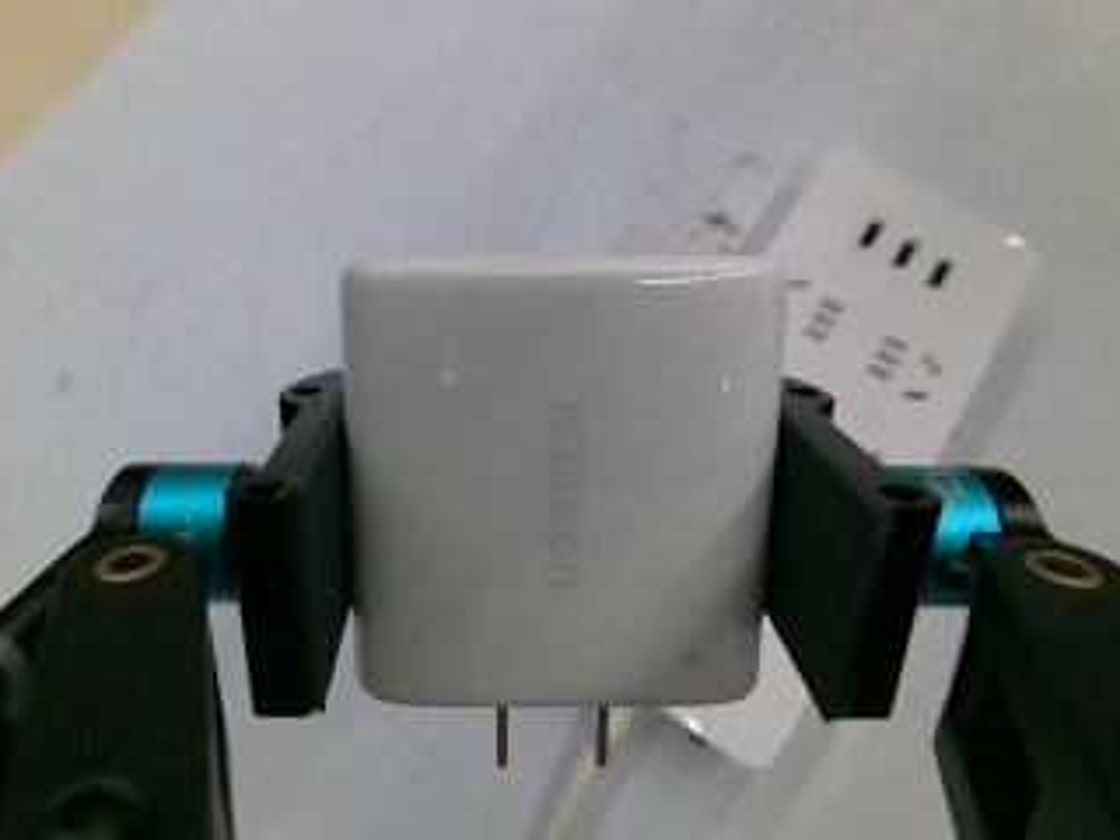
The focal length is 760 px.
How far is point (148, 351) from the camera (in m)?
0.293
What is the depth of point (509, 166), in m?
0.318
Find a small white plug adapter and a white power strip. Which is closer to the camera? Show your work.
Small white plug adapter: at (565, 379), depth: about 8.6 cm
White power strip: at (908, 274), depth: about 27.5 cm
Depths: 8.6 < 27.5
Answer: small white plug adapter
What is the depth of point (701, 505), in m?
0.088
